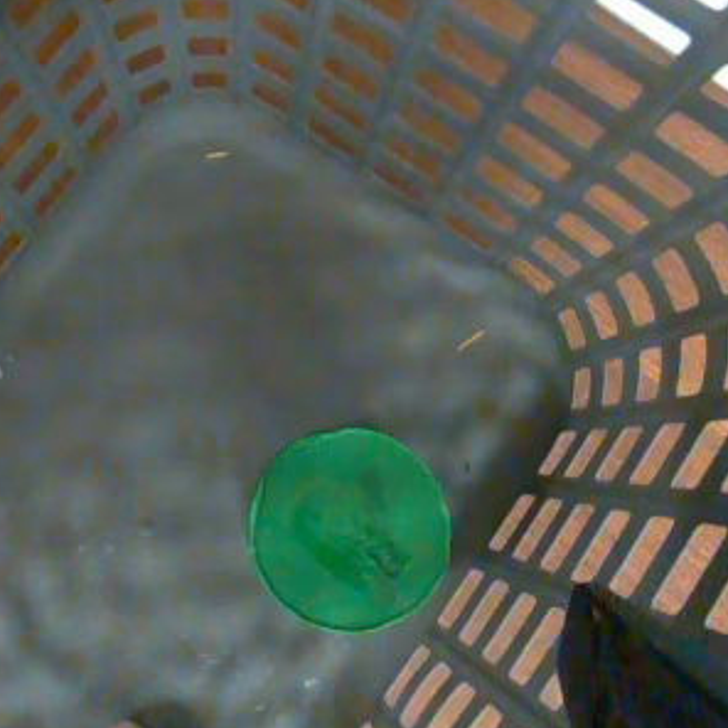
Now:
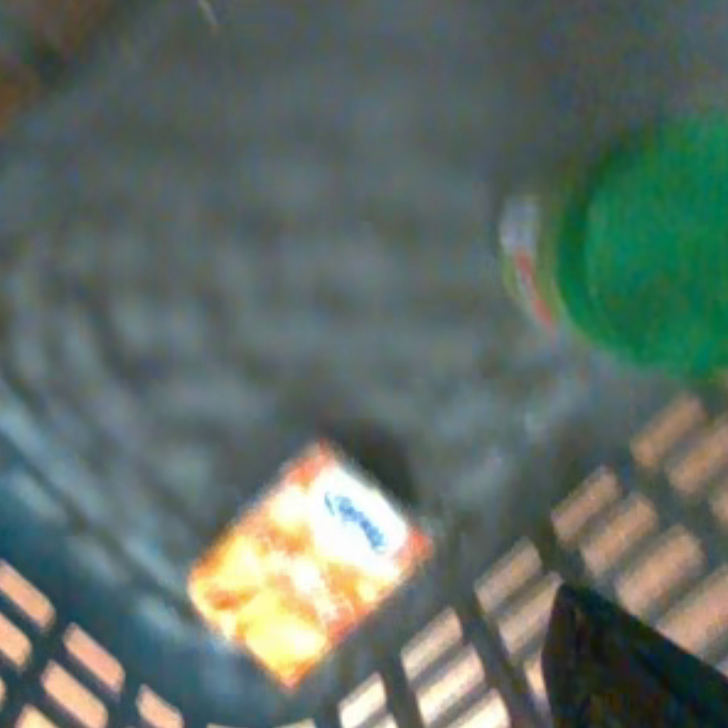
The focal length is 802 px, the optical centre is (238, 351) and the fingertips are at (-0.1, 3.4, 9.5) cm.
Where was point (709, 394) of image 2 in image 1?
[438, 640]
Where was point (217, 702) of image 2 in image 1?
out of view
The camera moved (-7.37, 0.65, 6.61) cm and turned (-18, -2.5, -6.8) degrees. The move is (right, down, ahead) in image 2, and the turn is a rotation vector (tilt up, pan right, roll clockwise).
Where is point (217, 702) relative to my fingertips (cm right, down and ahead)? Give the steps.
Same point in image 1: out of view, so can't triangulate
Depth by eye ≈ 30.9 cm
Right of the camera = (x − centre x) × depth / focal length = (217 − 238) × 30.9 / 802 = -0.8 cm
Down from the camera = (y − centre y) × depth / focal length = (702 − 351) × 30.9 / 802 = 13.5 cm
From the fingertips = (right, down, depth) − fingertips = (-0.8, 13.5, 30.9) − (-0.1, 3.4, 9.5) = (-0.7, 10.1, 21.4) cm
Between the fingers? no
